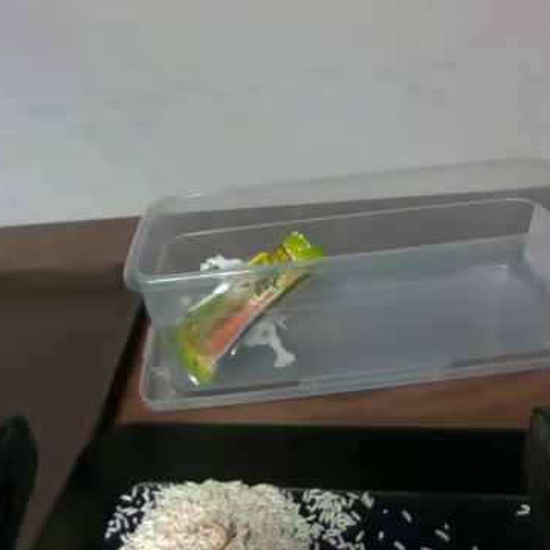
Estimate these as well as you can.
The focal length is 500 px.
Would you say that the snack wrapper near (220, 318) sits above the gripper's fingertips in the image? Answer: Yes.
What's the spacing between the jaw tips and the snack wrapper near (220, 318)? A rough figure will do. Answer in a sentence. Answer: Measured from the fingertips, the snack wrapper near (220, 318) is 0.24 meters away.
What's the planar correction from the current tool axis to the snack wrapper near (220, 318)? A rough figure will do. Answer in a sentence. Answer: To center the snack wrapper near (220, 318) on the tool axis, the gripper moves 0.03 meters to the left and 0.10 meters down.
